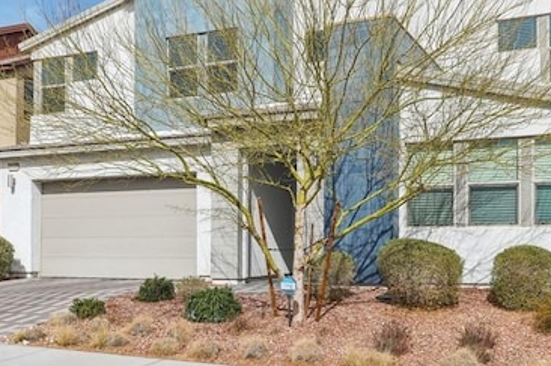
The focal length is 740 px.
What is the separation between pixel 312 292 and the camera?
44.1ft

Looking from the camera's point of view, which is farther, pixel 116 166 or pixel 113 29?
pixel 116 166

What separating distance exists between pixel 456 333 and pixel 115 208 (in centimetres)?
1017

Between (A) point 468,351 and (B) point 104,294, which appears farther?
(B) point 104,294

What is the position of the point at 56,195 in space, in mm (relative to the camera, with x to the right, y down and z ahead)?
(-5738, 312, 19449)

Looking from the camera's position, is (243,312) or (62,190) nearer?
(243,312)

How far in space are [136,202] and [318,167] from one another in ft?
26.1

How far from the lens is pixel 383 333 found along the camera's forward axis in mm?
10571

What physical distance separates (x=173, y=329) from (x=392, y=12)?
5.77 m

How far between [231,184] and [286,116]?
501 cm

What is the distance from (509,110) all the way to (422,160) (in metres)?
1.59

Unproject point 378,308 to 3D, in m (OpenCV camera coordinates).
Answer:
(1.77, 2.14, 12.85)

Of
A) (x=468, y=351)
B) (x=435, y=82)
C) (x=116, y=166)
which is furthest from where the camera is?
(x=116, y=166)

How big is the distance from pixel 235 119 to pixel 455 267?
4.46 meters

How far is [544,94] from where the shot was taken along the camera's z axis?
39.7 ft

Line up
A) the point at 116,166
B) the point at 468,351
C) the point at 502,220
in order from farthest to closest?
1. the point at 116,166
2. the point at 502,220
3. the point at 468,351

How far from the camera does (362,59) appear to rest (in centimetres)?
1126

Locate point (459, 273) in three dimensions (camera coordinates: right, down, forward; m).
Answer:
(3.12, 1.52, 12.62)

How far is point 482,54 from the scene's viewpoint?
11.8 meters

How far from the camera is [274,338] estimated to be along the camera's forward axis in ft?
36.2

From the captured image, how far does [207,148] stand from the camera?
1527 centimetres

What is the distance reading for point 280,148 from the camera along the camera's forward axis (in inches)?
466

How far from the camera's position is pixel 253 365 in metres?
10.0
